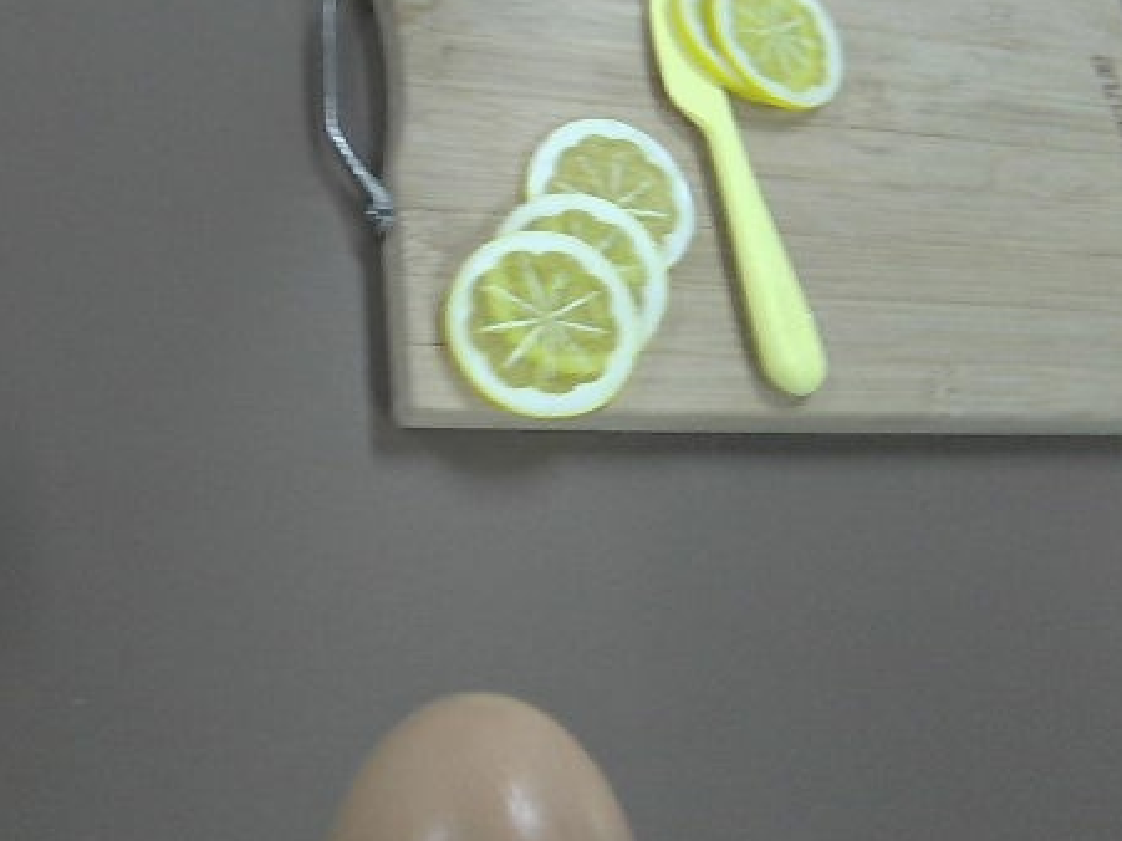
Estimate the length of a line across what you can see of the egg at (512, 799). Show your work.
True size ≈ 3.8 cm
Edge pixels: (344, 799), (615, 799)
Apparent size = 615 − 344 = 271 px
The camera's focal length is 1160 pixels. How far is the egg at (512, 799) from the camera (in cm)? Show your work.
Depth = focal length × true size / apparent size = 1160 × 3.8 / 271 = 16.3 cm
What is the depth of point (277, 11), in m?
0.390
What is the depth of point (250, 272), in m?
0.349
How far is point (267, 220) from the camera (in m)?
0.358
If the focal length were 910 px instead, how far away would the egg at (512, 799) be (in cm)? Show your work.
Depth = focal length × true size / apparent size = 910 × 3.8 / 271 = 12.8 cm
